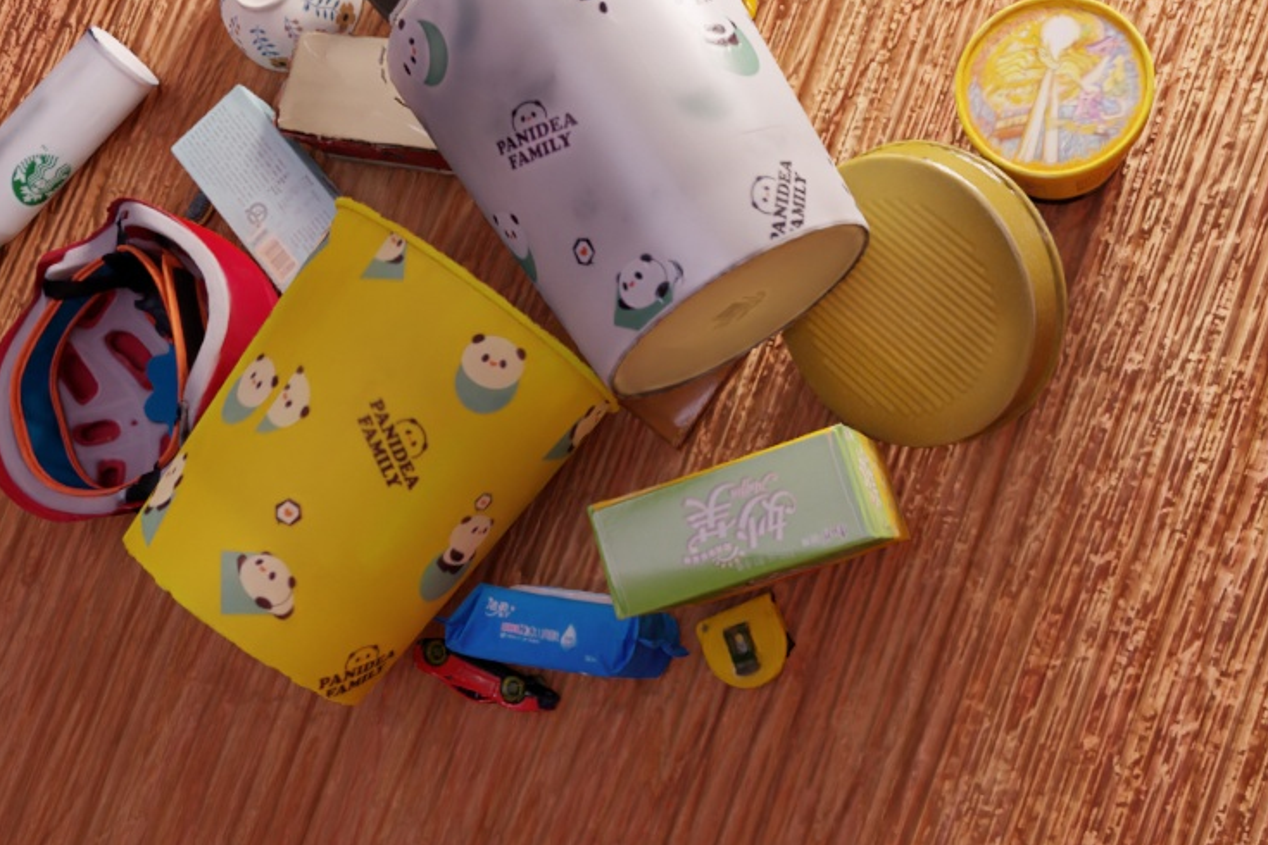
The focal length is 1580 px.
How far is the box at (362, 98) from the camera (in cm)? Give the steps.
Edges: (301, 37), (448, 171)
True size ≈ 14.5 cm
Size in the image = √((448 − 301)² + (171 − 37)²) = 199 px
Depth = focal length × true size / size in the image = 1580 × 14.5 / 199 = 115.1 cm
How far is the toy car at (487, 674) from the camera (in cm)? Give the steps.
Edges: (414, 652), (556, 707)
True size ≈ 10.4 cm
Size in the image = √((556 − 414)² + (707 − 652)²) = 152 px
Depth = focal length × true size / size in the image = 1580 × 10.4 / 152 = 108.1 cm
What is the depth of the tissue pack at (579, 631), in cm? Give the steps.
Edges: (443, 620), (686, 649)
True size ≈ 16.3 cm
Size in the image = √((686 − 443)² + (649 − 620)²) = 245 px
Depth = focal length × true size / size in the image = 1580 × 16.3 / 245 = 105.1 cm
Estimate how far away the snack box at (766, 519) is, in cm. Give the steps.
Edges: (602, 568), (886, 477)
True size ≈ 18.3 cm
Size in the image = √((886 − 602)² + (568 − 477)²) = 298 px
Depth = focal length × true size / size in the image = 1580 × 18.3 / 298 = 97.0 cm
